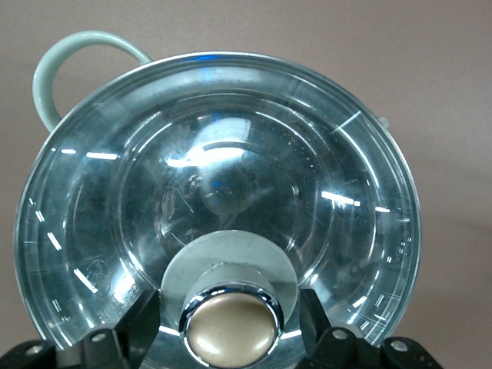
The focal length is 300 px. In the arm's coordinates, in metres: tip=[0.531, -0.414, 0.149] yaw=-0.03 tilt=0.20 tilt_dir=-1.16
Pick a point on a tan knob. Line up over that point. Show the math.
Tan knob: at (231, 332)
Where the gripper would land: (229, 300)
Gap right in the image ~ 0.000 m
Gap up in the image ~ 0.012 m (measured in the arm's xy plane; from this camera angle, the point appears below the landing spot)
Image right, in the arm's axes = (cos(yaw), sin(yaw)) = (cos(-0.03), sin(-0.03)) = (1.000, -0.030)
Image up, in the arm's axes = (-sin(yaw), cos(yaw)) = (0.030, 1.000)
Move = gap right * image right + gap up * image up = 0.000 * (1.000, -0.030) + 0.012 * (0.030, 1.000) = (0.000, 0.012) m
Target = tip + move = (0.531, -0.414) + (0.000, 0.012) = (0.531, -0.402) m
Length of the move = sqrt(0.000**2 + 0.012**2) = 0.012 m
Lined up before moving (within 0.02 m)? 0.012 < 0.02, so yes
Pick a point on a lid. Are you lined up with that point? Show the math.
Lid: at (197, 145)
Where the gripper would land: (229, 300)
Gap right in the image ~ -0.017 m
Gap up in the image ~ 0.079 m
Image right, in the arm's axes = (cos(yaw), sin(yaw)) = (cos(-0.03), sin(-0.03)) = (1.000, -0.030)
Image up, in the arm's axes = (-sin(yaw), cos(yaw)) = (0.030, 1.000)
Move = gap right * image right + gap up * image up = -0.017 * (1.000, -0.030) + 0.079 * (0.030, 1.000) = (-0.015, 0.080) m
Target = tip + move = (0.531, -0.414) + (-0.015, 0.080) = (0.516, -0.334) m
Length of the move = sqrt((-0.015)**2 + 0.080**2) = 0.081 m
Lined up (within 0.02 m)? 0.081 >= 0.02, so no
